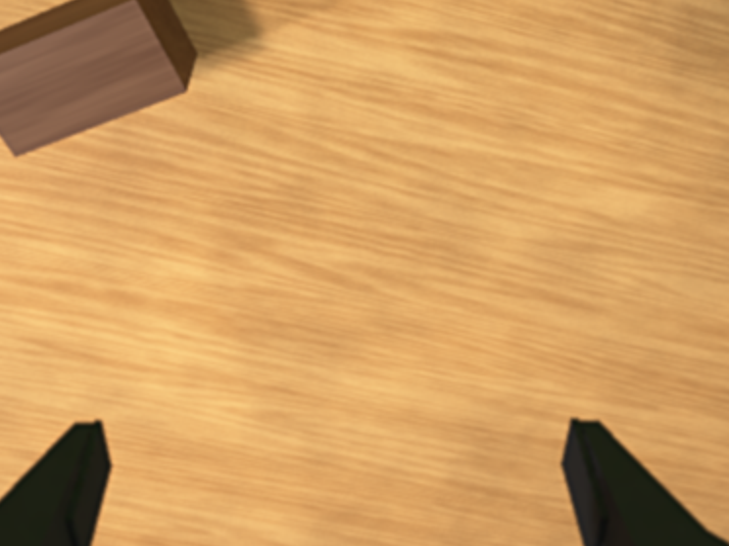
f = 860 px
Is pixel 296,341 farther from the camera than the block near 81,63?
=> Yes
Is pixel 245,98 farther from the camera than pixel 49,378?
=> No
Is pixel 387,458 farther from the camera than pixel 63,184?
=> Yes
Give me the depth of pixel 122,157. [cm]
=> Around 27.1 cm
